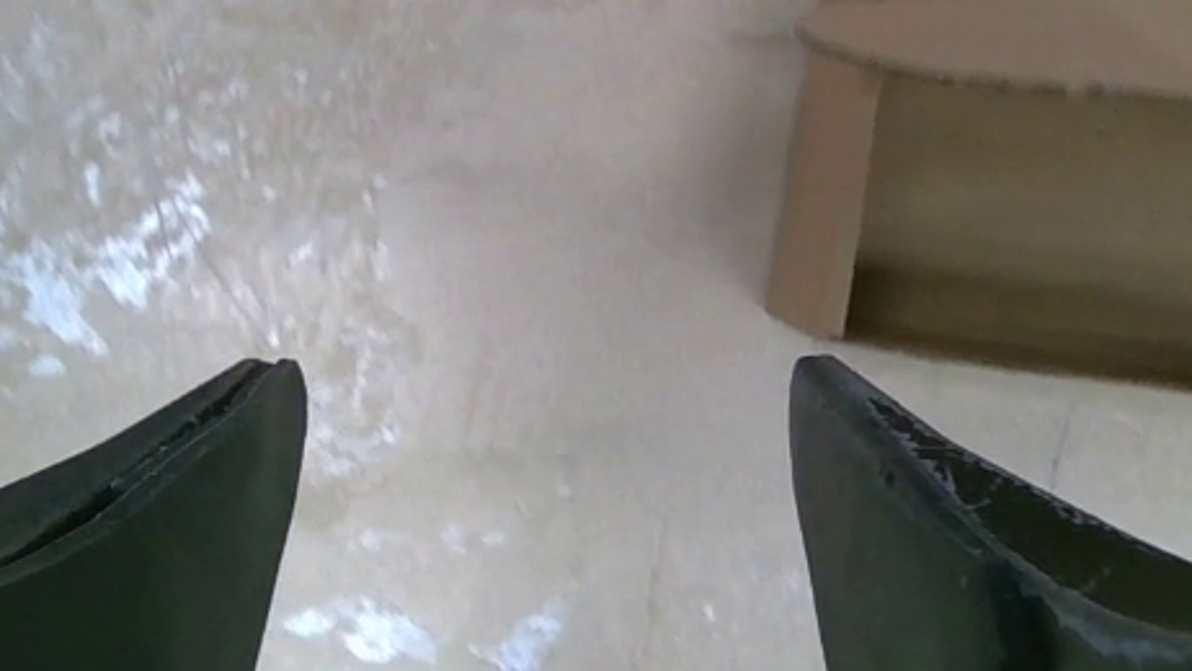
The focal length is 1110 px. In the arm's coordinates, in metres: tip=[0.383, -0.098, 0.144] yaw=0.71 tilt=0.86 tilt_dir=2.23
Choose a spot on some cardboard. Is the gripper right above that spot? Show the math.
Cardboard: at (1172, 166)
Where the gripper would land: (534, 311)
Offset right in the picture ≈ 0.166 m
Offset up in the picture ≈ 0.038 m
Picture right, in the arm's axes = (cos(yaw), sin(yaw)) = (cos(0.71), sin(0.71)) = (0.758, 0.652)
Picture up, in the arm's axes = (-sin(yaw), cos(yaw)) = (-0.652, 0.758)
Move = offset right * picture right + offset up * picture up = 0.166 * (0.758, 0.652) + 0.038 * (-0.652, 0.758) = (0.101, 0.137) m
New position = tip + move = (0.383, -0.098) + (0.101, 0.137) = (0.484, 0.039) m
Distance to move = sqrt(0.101^2 + 0.137^2) = 0.170 m
Lined up (within 0.02 m)? 0.170 >= 0.02, so no
